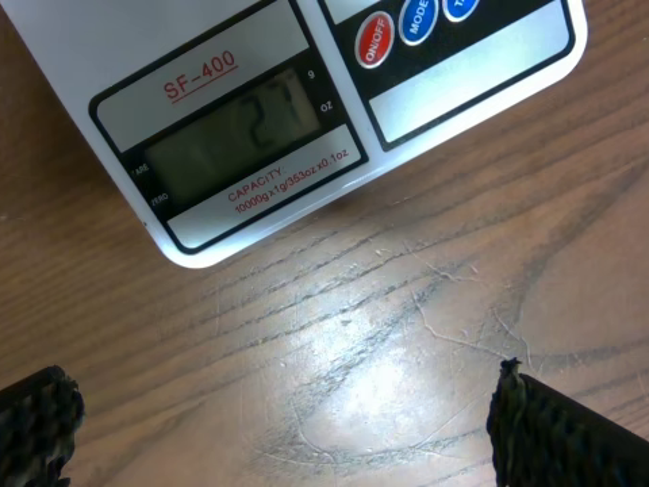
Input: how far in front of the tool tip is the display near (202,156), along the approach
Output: The display near (202,156): 6.3 cm.
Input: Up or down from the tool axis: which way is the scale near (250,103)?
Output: Move up.
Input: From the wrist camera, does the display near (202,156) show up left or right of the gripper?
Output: It's left for the display near (202,156).
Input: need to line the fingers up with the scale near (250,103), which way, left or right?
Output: I'm going with left.
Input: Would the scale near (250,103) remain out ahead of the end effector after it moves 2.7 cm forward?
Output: yes
